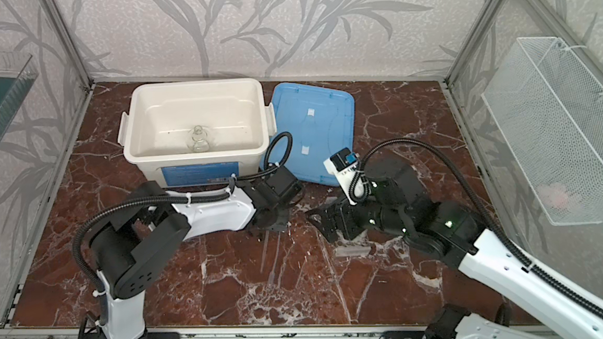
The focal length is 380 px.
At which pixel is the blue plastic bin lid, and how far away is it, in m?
(280, 152), 1.051 m
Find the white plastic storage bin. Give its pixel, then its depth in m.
(175, 133), 1.098 m
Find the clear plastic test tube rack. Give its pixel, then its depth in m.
(353, 247), 0.864 m
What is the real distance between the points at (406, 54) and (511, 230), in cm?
56.8
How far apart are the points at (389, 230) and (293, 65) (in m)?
0.720
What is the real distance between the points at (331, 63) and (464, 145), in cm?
45.6
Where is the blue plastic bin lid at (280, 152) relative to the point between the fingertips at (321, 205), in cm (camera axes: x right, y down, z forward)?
-6.0, -7.3, 29.5
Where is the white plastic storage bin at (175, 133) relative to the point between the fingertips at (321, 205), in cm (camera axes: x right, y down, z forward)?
-35.6, -12.5, 34.2
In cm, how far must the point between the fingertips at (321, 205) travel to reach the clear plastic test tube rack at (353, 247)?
18.7
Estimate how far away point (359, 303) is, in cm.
81.7
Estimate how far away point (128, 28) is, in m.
1.129
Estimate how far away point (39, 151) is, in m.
1.025
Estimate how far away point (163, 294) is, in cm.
82.8
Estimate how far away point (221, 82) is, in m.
0.985
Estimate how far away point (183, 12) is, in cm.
109.4
